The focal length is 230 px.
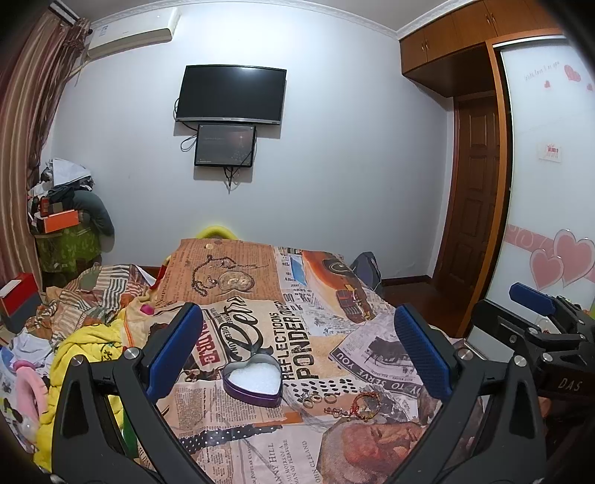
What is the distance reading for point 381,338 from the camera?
49.0cm

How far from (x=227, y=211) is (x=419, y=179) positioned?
1.710 meters

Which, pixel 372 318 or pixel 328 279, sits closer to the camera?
pixel 372 318

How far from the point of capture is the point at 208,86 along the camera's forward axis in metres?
1.216

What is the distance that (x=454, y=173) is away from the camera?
5.998 feet

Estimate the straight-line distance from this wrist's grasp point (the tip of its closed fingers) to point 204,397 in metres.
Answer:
0.307

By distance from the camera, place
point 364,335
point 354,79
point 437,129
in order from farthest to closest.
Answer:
point 437,129
point 354,79
point 364,335

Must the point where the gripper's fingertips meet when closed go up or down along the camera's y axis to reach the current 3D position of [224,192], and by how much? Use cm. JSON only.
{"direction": "up", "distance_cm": 36.7}

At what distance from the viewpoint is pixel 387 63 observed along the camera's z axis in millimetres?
1496

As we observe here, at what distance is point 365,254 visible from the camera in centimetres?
185.0

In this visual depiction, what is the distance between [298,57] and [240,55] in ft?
1.467

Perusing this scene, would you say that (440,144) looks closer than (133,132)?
No

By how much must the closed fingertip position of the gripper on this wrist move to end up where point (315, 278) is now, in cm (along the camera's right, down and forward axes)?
(6.8, 11.5, 75.6)

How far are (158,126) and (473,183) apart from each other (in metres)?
2.650

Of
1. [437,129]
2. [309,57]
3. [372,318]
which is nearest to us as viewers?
[372,318]

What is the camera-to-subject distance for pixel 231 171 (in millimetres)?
1494

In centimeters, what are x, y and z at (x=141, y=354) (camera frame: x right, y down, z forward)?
(-5.9, 4.3, 6.3)

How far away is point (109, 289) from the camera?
784 mm

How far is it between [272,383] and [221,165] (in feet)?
4.575

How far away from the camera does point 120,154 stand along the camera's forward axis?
122.2 centimetres

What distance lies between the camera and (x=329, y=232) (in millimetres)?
1804

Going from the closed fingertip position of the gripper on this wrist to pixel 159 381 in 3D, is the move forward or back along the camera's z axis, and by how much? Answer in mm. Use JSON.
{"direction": "back", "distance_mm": 70}

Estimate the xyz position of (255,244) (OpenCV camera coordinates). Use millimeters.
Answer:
(-191, 18, 1007)

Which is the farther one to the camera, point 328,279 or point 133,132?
point 133,132

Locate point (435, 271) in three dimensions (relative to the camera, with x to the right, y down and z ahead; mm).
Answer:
(1455, 335, 2099)

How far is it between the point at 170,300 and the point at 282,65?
5.537 feet

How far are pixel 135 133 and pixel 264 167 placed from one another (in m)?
1.048
